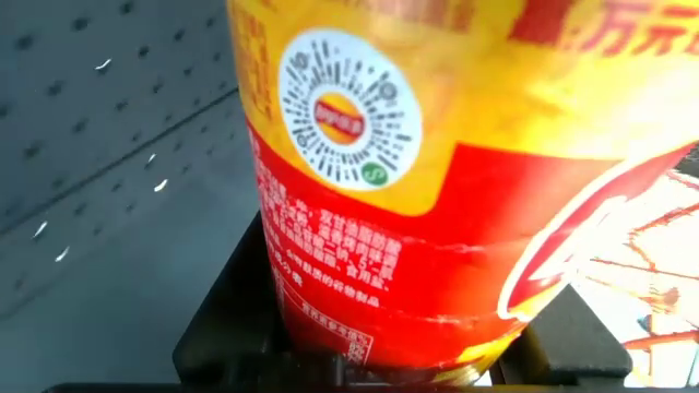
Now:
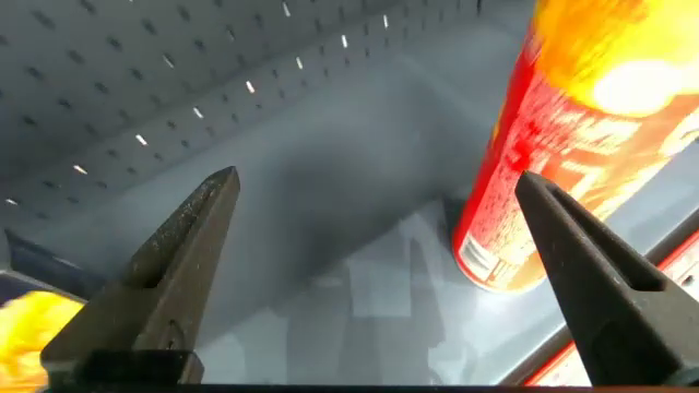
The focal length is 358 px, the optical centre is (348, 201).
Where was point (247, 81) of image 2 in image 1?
out of view
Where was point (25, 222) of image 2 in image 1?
out of view
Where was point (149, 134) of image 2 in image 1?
out of view
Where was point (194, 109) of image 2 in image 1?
out of view
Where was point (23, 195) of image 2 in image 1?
out of view
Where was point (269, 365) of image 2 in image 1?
out of view
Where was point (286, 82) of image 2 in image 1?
[17, 270]
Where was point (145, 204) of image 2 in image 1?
out of view
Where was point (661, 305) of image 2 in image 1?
on the gripper
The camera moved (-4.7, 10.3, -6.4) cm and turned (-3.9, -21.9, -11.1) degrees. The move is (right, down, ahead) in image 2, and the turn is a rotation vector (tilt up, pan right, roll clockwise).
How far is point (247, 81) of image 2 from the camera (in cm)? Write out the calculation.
Same point in image 1: out of view, so can't triangulate
Estimated depth ≈ 30.4 cm
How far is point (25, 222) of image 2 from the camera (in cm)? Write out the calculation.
Same point in image 1: out of view, so can't triangulate
Estimated depth ≈ 26.7 cm
